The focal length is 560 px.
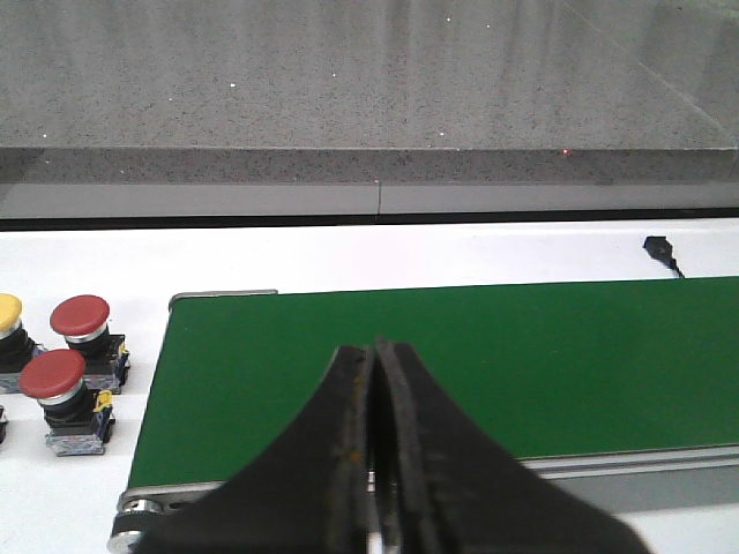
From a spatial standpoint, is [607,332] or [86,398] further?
[607,332]

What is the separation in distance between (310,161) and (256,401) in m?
0.28

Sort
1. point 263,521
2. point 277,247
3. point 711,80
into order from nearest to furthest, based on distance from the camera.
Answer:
point 263,521
point 277,247
point 711,80

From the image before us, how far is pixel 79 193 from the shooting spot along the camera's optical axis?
57.0 centimetres

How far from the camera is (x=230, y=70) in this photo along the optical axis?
692 mm

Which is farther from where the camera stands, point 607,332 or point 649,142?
point 649,142

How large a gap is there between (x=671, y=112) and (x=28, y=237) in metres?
0.71

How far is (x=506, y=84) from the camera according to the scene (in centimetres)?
69.9

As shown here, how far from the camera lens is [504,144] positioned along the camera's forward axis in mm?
577

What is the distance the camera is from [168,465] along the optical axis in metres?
0.32

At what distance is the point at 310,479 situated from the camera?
6.6 centimetres

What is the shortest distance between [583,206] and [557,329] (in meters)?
0.27

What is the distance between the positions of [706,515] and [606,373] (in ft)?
0.37

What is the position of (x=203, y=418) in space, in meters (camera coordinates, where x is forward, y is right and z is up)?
(0.344, -0.101, -0.101)

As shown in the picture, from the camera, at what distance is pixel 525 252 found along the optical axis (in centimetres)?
59.5

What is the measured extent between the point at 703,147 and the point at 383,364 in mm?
607

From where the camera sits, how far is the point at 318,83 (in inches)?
26.50

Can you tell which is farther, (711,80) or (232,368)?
(711,80)

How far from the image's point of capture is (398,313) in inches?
16.56

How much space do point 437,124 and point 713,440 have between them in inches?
15.20

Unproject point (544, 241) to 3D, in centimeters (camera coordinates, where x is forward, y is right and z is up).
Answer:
(61.1, 18.7, 1.1)

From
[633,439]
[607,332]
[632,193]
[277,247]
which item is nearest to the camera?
[633,439]

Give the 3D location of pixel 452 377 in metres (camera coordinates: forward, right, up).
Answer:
(0.377, 0.054, -0.084)
